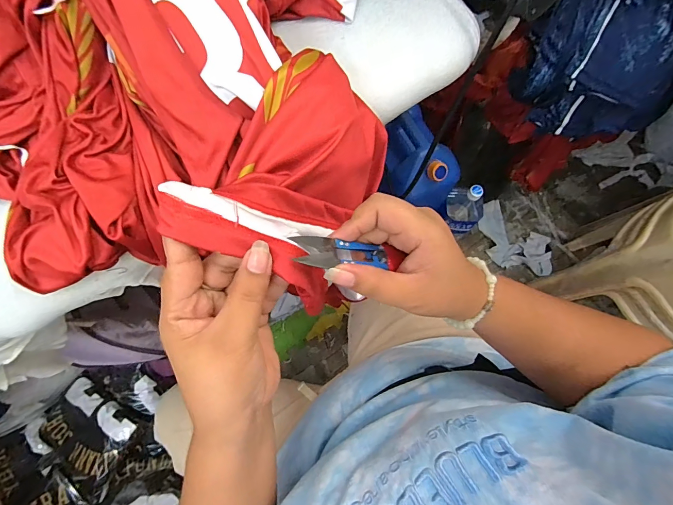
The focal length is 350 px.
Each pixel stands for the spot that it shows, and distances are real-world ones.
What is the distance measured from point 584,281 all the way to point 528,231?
412 millimetres

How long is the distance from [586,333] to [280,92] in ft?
1.043

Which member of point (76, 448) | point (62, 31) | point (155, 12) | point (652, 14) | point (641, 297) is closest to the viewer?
point (155, 12)

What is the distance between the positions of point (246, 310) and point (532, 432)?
7.47 inches

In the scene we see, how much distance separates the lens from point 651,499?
0.505 ft

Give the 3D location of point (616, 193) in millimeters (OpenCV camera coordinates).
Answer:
(922, -194, 1151)

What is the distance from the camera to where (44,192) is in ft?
0.958

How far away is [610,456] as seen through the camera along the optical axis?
17.6cm

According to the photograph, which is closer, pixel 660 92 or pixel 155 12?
pixel 155 12

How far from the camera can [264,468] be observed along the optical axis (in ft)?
0.858

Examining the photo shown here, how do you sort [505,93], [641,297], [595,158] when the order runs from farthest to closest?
[595,158] → [505,93] → [641,297]

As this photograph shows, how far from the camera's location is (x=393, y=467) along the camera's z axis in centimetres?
23.0

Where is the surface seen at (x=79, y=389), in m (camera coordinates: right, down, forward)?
(-0.664, 0.354, 0.902)

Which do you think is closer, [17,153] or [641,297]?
[17,153]

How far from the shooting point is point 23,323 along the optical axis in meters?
0.365

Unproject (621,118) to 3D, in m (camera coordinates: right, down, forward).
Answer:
(0.522, -0.245, 0.640)

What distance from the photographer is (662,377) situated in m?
0.241

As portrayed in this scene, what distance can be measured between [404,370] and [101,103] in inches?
16.06

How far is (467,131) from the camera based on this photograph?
0.989m

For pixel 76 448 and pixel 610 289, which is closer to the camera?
pixel 610 289

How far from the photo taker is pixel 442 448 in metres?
0.217

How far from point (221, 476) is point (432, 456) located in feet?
0.453

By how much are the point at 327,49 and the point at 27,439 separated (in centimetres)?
118.0
